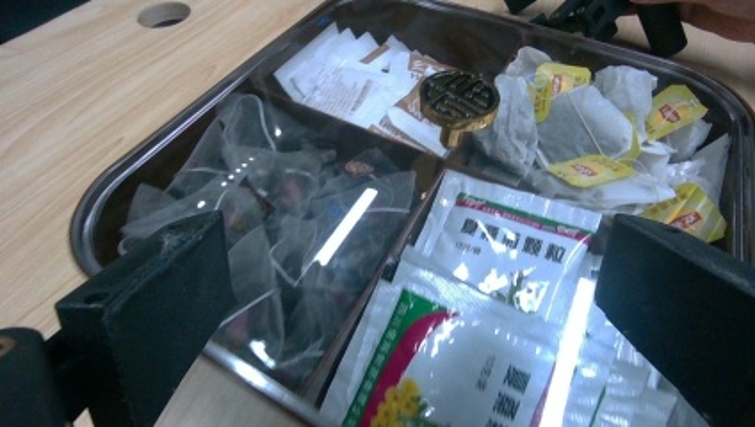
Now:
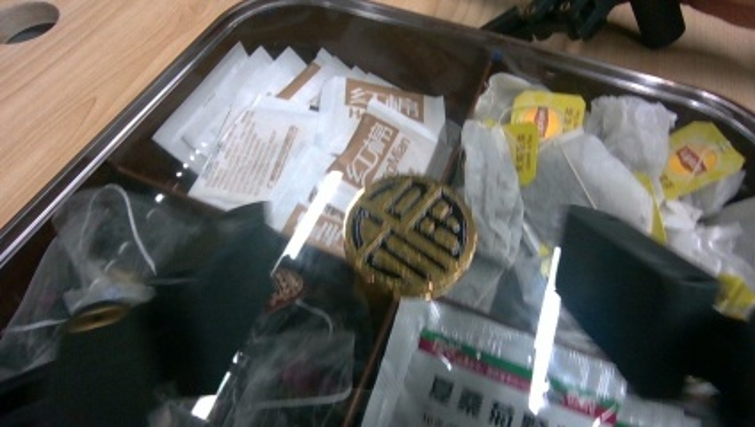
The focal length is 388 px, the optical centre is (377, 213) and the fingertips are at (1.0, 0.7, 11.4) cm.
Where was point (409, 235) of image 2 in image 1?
[458, 98]
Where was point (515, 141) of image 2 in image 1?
[535, 92]
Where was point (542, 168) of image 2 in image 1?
[553, 109]
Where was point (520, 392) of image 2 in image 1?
[525, 225]
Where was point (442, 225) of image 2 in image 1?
[478, 94]
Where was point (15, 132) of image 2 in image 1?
[158, 83]
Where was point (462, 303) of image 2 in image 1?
[488, 178]
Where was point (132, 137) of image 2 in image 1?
[263, 69]
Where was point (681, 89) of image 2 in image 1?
[662, 61]
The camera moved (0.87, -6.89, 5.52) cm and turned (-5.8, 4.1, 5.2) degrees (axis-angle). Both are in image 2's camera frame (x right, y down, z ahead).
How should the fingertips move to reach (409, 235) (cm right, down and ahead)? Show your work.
Match in image 1: (458, 98)
Lens distortion: small
With the camera's turn undone = (458, 98) rotated by (5.8, -4.1, -5.2) degrees = (419, 50)
Parallax in y = 50 - 235 = -185 px
Pixels from centre = 50 - 213 = -163 px
Depth = (focal length * move down - pixels from centre * move ahead) / parallax = (388 * (-6.89) - (-163) * 5.52) / (-185) = (-2673.32 - (-899.76)) / (-185) = -1773.56 / (-185) = 9.6 cm
Right of the camera = (x - centre x) * depth / focal length = (409 - 377) * 9.6 / 388 = 0.8 cm
Down from the camera = (y - centre y) * depth / focal length = (235 - 213) * 9.6 / 388 = 0.5 cm
Offset = (right, down, depth) - fingertips = (0.8, 0.5, 9.6) - (1.0, 0.7, 11.4) = (-0.2, -0.2, -1.8) cm
Between the fingers? yes
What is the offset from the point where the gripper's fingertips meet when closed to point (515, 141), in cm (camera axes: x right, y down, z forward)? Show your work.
Match in image 1: (535, 92)
Lens distortion: small
With the camera's turn undone = (535, 92) rotated by (5.8, -4.1, -5.2) degrees = (496, 38)
Parallax in y = 38 - 141 = -103 px
Pixels from centre = 38 - 213 = -175 px
Depth = (focal length * move down - pixels from centre * move ahead) / parallax = (388 * (-6.89) - (-175) * 5.52) / (-103) = (-2673.32 - (-966)) / (-103) = -1707.32 / (-103) = 16.6 cm
Right of the camera = (x - centre x) * depth / focal length = (515 - 377) * 16.6 / 388 = 5.9 cm
Down from the camera = (y - centre y) * depth / focal length = (141 - 213) * 16.6 / 388 = -3.1 cm
Offset = (right, down, depth) - fingertips = (5.9, -3.1, 16.6) - (1.0, 0.7, 11.4) = (4.9, -3.8, 5.2) cm
Between the fingers? no
